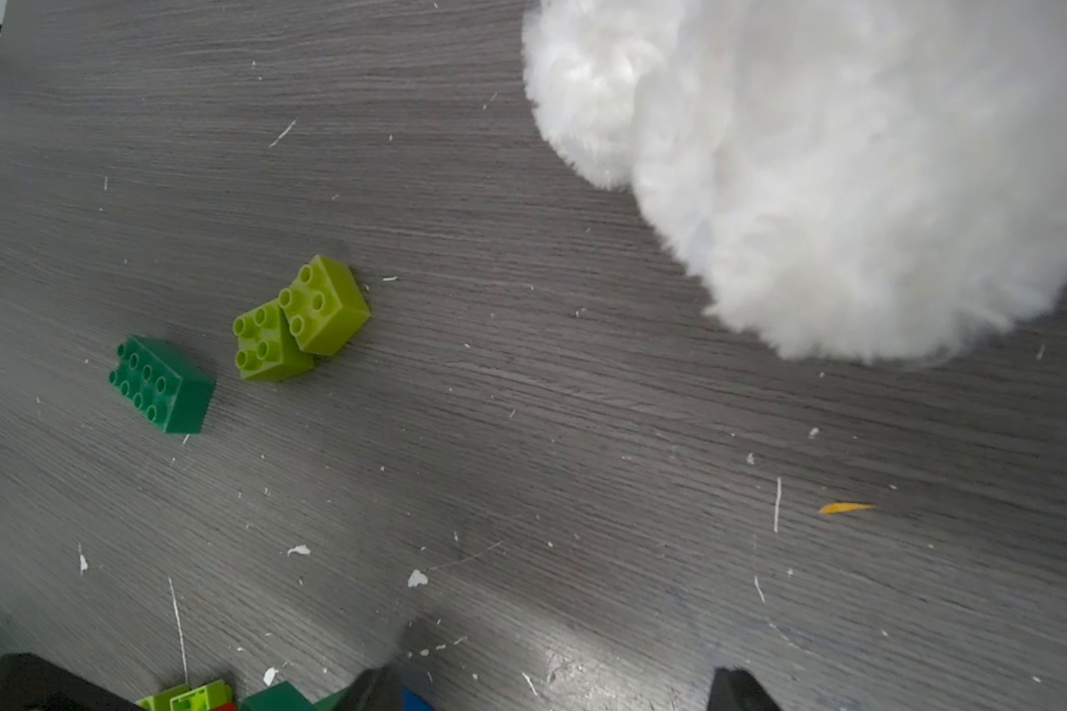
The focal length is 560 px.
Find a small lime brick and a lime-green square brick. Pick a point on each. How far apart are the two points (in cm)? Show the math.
Small lime brick: at (269, 356), depth ≈ 27.3 cm
Lime-green square brick: at (324, 307), depth ≈ 26.0 cm
Difference in the image plane ≈ 3.8 cm
Depth difference = 27.3 - 26.0 = 1.3 cm
Total distance = √(difference in the image plane² + depth difference²) = √(3.8² + 1.3²) = 4.0 cm
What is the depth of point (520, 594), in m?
0.223
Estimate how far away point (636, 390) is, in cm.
21.0
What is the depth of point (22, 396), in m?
0.434
